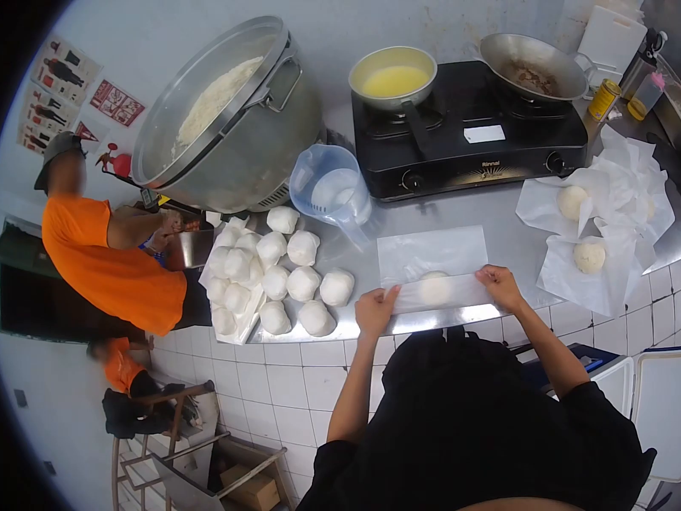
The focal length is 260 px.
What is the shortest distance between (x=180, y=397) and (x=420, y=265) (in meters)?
2.02

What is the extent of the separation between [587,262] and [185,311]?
1.35 metres

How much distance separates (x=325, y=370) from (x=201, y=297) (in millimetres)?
845

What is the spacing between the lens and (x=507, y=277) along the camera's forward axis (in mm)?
437

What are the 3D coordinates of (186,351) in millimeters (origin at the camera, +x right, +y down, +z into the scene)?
(-1469, 864, 2002)

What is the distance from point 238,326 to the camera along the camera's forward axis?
0.70 meters

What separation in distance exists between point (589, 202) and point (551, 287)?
23.1 cm

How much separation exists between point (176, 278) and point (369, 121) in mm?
809

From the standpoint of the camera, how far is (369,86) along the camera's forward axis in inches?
21.42

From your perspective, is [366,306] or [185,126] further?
[185,126]

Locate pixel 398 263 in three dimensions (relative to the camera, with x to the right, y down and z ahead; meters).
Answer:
(0.130, 0.019, 0.583)

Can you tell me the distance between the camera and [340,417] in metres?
0.39

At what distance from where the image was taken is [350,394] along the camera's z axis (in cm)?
41.1

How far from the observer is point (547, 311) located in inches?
40.80

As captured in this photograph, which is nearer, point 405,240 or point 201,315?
point 405,240

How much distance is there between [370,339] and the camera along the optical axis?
0.47 metres

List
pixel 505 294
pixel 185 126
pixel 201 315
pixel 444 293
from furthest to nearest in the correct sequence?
pixel 201 315, pixel 185 126, pixel 444 293, pixel 505 294

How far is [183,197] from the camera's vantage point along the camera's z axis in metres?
0.53

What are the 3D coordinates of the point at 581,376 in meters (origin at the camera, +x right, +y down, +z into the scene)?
(0.374, 0.202, 0.248)

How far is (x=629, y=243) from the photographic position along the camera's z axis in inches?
12.23

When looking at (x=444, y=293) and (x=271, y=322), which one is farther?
(x=271, y=322)

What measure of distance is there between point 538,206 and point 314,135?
0.56 metres

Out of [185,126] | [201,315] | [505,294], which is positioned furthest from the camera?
[201,315]
